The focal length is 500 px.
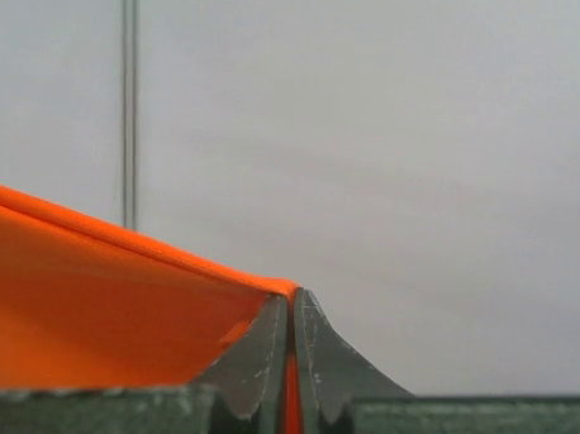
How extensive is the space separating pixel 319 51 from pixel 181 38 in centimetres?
31.1

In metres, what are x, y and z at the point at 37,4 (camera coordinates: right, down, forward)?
(-0.487, -0.409, 0.968)

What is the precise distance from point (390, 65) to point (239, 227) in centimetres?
44.7

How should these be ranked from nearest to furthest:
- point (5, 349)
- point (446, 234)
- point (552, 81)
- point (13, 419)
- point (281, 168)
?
1. point (13, 419)
2. point (5, 349)
3. point (552, 81)
4. point (446, 234)
5. point (281, 168)

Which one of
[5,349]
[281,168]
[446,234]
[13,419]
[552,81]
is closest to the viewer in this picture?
[13,419]

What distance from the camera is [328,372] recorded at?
0.08 meters

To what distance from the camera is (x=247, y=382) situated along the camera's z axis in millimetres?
79

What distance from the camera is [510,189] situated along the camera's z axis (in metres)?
0.76

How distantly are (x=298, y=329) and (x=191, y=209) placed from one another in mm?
1015

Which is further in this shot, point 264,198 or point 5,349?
point 264,198

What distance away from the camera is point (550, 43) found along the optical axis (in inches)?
27.11

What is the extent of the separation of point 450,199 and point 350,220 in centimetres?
18.7

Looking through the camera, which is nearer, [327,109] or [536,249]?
[536,249]

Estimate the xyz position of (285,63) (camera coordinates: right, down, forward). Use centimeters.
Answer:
(-0.8, -27.8, 90.6)

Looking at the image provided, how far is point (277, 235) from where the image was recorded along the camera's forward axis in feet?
3.29

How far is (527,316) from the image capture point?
2.579 feet

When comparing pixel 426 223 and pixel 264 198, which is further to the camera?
pixel 264 198

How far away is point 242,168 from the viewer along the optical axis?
1008 mm

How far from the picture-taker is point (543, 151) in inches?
28.37

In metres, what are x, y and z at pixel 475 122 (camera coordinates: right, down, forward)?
(0.286, -0.147, 0.762)

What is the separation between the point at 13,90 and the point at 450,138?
2.717 feet

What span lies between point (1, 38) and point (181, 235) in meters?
0.52

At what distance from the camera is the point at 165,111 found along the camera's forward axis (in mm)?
1071
